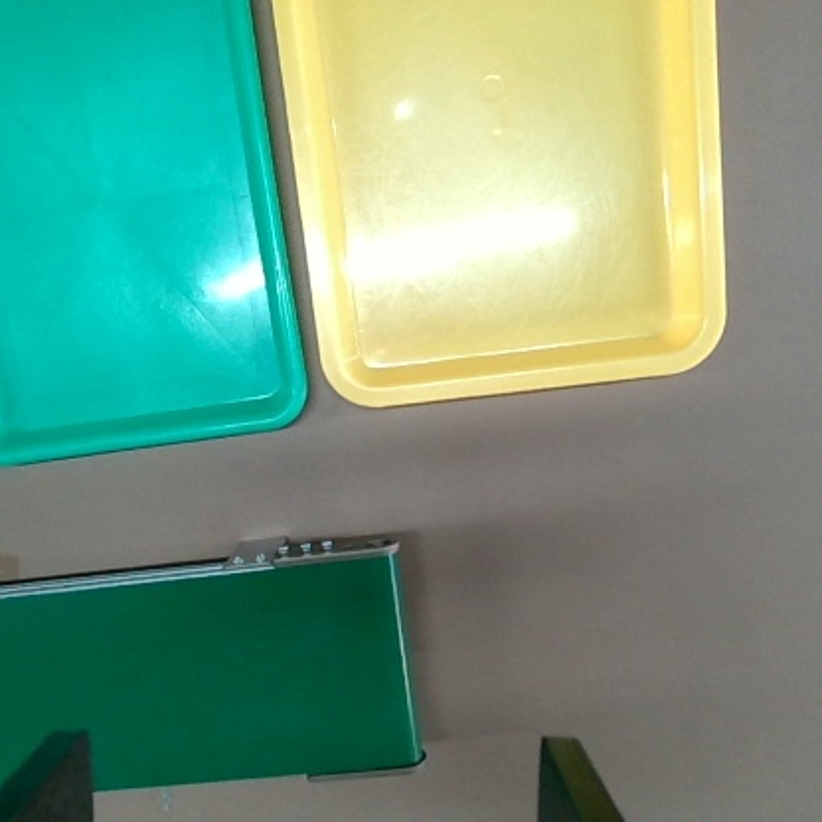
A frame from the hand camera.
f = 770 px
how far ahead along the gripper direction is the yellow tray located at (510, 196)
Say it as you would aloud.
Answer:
three hundred sixty-nine millimetres
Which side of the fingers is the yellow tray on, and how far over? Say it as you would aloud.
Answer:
right one hundred seven millimetres
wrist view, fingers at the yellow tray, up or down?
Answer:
up
